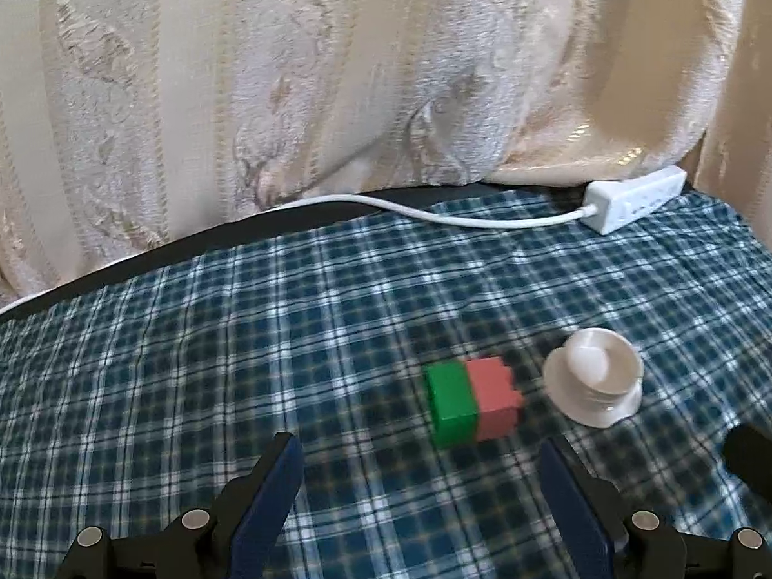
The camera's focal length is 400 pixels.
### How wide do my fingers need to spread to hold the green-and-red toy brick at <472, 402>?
4 centimetres

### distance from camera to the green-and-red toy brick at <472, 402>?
18 centimetres

